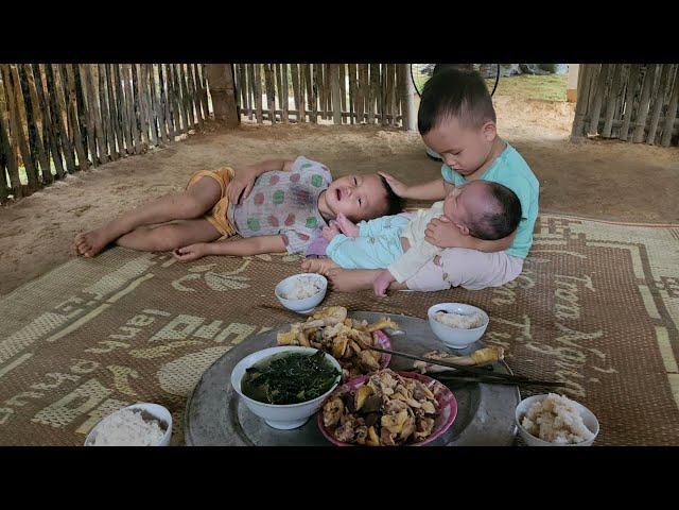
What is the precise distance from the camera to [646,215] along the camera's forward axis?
3.93 m

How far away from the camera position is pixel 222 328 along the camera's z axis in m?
2.44

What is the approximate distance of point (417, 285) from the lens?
270cm

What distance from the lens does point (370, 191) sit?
310 centimetres

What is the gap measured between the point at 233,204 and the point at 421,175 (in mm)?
2263

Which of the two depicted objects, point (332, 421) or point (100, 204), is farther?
point (100, 204)

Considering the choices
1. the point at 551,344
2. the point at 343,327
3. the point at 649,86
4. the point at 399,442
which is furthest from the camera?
the point at 649,86

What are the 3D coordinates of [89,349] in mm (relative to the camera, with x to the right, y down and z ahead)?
(-1067, 401, 2295)

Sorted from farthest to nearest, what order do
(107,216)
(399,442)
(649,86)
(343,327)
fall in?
1. (649,86)
2. (107,216)
3. (343,327)
4. (399,442)

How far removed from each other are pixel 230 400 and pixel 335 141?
501cm

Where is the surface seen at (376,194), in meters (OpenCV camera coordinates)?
(0.21, -0.35, 3.10)

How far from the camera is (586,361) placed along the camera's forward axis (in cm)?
218

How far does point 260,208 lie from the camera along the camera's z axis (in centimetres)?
331

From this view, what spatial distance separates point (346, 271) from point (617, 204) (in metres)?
2.56

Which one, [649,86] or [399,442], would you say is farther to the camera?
[649,86]

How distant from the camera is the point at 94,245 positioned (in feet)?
10.2

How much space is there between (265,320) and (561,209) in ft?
8.57

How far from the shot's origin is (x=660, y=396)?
6.48 ft

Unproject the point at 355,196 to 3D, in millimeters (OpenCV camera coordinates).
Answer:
(95, -341, 3113)

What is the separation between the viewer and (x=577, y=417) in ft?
5.04

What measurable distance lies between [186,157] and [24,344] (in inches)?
148

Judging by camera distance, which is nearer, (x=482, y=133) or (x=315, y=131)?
(x=482, y=133)

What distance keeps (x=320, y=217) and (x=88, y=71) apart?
10.4ft
